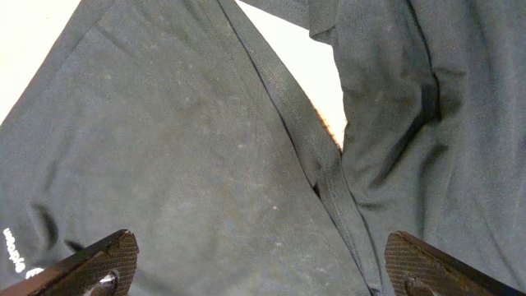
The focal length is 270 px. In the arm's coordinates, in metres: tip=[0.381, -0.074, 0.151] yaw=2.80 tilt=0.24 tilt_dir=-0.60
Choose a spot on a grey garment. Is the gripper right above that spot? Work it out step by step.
Grey garment: pixel (430, 54)
Going straight down, the gripper lands at: (302, 124)
Gap right in the picture ≈ 0.087 m
Gap up in the picture ≈ 0.061 m
Picture right, in the arm's axes = (cos(yaw), sin(yaw)) = (cos(2.80), sin(2.80)) = (-0.942, 0.335)
Picture up, in the arm's axes = (-sin(yaw), cos(yaw)) = (-0.335, -0.942)
Move = gap right * picture right + gap up * picture up = 0.087 * (-0.942, 0.335) + 0.061 * (-0.335, -0.942) = (-0.102, -0.028) m
New position = tip + move = (0.381, -0.074) + (-0.102, -0.028) = (0.279, -0.102) m
Distance to move = sqrt((-0.102)^2 + (-0.028)^2) = 0.106 m
Lined up (within 0.02 m)? 0.106 >= 0.02, so no
